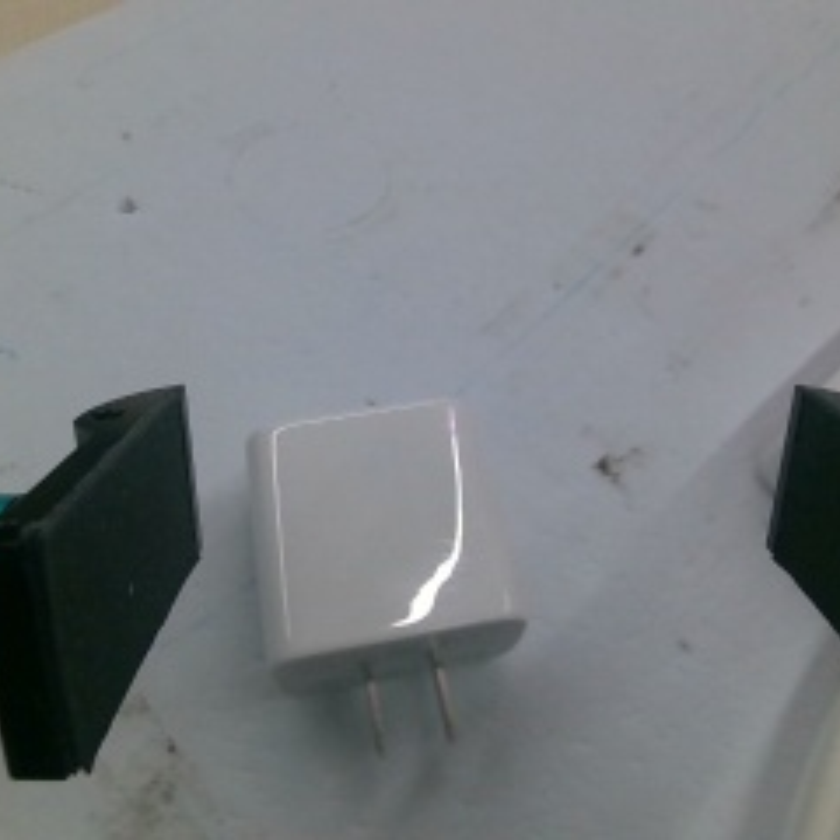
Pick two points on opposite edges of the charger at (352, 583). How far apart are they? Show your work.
Physical size ≈ 4.3 cm
Opposite edges: (265, 597), (507, 560)
Apparent size = √((507 - 265)² + (597 - 560)²) = 245 px
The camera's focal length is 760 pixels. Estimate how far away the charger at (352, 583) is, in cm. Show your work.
Distance = focal length · physical size / apparent size = 760 · 4.3 / 245 = 13.3 cm
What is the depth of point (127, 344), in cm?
19.6
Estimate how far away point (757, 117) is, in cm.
26.0
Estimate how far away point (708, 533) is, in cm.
17.4
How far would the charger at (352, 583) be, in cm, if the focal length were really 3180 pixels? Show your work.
Distance = focal length · physical size / apparent size = 3180 · 4.3 / 245 = 55.8 cm
